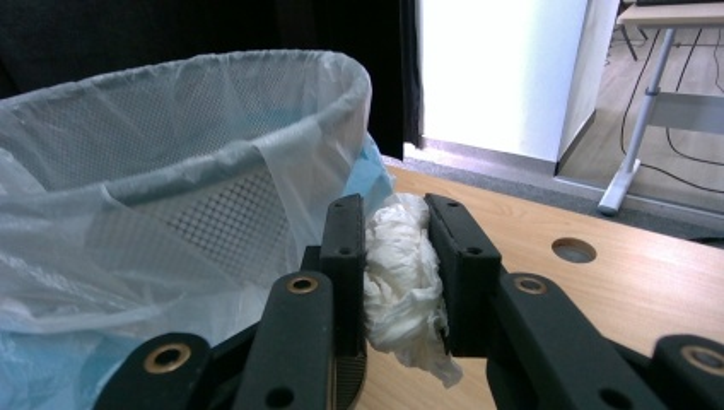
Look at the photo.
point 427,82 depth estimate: 1.89 meters
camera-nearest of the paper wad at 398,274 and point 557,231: The paper wad at 398,274
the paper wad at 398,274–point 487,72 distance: 1.82 meters
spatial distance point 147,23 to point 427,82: 1.26 meters
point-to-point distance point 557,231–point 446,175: 1.44 meters
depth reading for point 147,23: 1.12 meters
